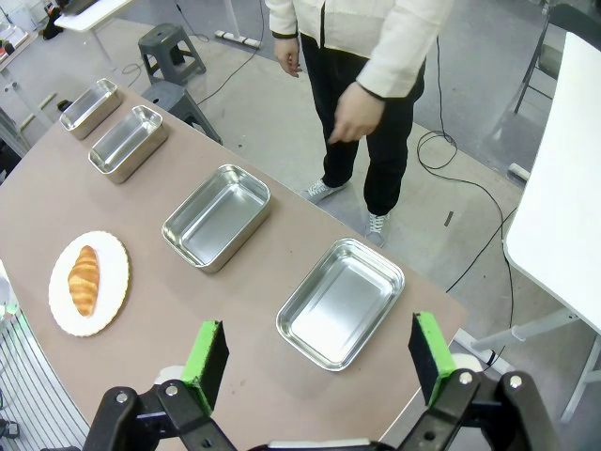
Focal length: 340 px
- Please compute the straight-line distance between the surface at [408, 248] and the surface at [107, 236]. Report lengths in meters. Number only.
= 1.262
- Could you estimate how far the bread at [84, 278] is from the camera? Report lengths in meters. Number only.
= 0.558
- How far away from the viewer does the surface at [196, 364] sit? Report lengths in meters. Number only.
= 0.110
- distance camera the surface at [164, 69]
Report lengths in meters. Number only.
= 1.926
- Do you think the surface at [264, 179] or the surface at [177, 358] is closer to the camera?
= surface at [177, 358]
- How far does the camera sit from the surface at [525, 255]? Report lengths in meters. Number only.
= 0.535
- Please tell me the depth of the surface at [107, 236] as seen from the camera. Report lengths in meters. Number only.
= 0.623
